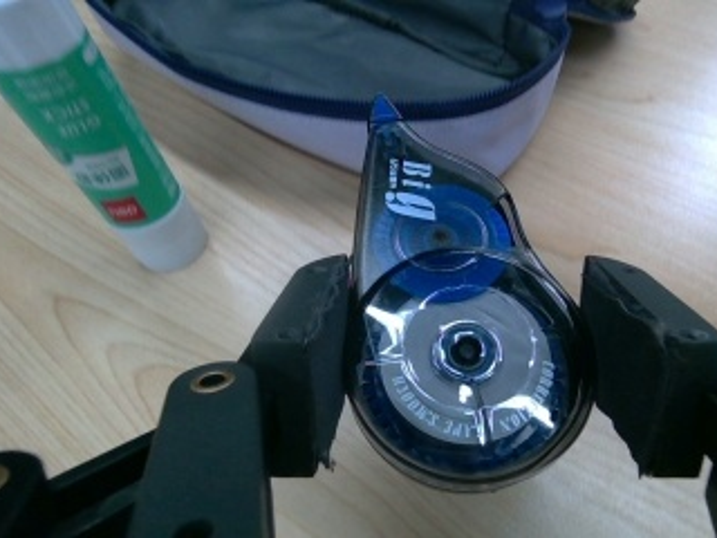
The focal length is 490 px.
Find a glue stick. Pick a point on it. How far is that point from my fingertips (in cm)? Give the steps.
Where the fingertips would meet: at (465, 297), depth ≈ 11.2 cm
Glue stick: at (23, 39), depth ≈ 10.5 cm
Forward = object depth − fingertip depth = 10.5 − 11.2 = -0.7 cm
Right of the fingertips ≈ -9.6 cm
Down from the fingertips ≈ -5.6 cm
Distance = √(forward² + right² + down²) = √((-0.7)² + (-9.6)² + (-5.6)²) = 11.1 cm
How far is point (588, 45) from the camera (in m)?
0.254
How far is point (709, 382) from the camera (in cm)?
6.9
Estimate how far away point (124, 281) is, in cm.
17.4
